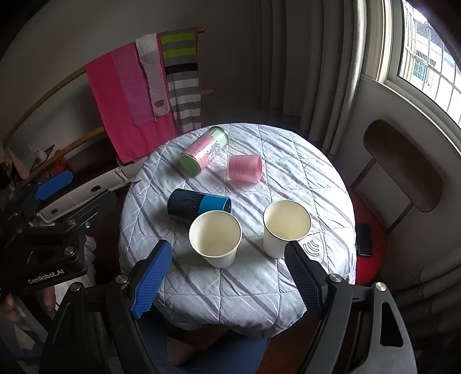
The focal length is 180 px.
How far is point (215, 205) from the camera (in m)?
0.295
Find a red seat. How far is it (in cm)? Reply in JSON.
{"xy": [372, 230], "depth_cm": 56.6}
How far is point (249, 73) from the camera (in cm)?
110.9
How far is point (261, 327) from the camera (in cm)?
24.0
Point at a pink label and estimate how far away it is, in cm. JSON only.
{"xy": [205, 150], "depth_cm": 39.9}
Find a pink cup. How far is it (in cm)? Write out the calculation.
Location: (245, 168)
Opposite edges: (245, 155), (245, 181)
Apparent span = 181 - 155 = 26 px
True span: about 5.6 cm
Distance = focal length * true span / apparent span = 180 * 5.6 / 26 = 38.8 cm
